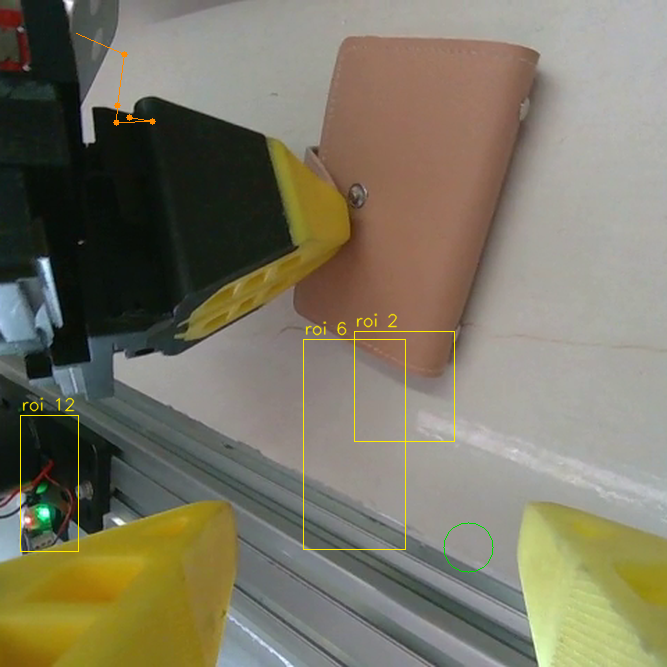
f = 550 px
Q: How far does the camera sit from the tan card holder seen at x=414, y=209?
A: around 18 centimeters
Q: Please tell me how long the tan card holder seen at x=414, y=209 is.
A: around 10 centimeters
